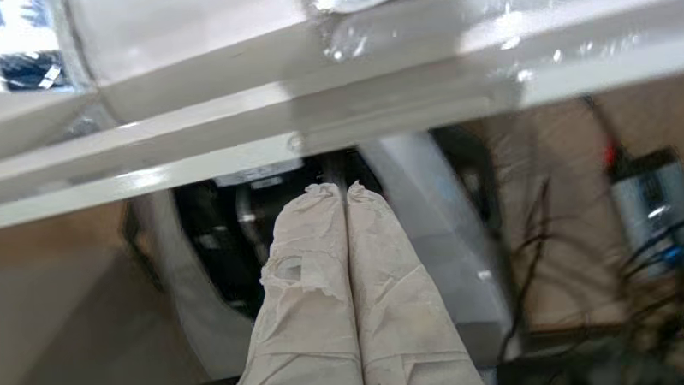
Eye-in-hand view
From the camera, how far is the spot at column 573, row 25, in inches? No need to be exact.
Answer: Around 14in.
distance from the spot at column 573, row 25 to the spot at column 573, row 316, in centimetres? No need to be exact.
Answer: Around 83cm.
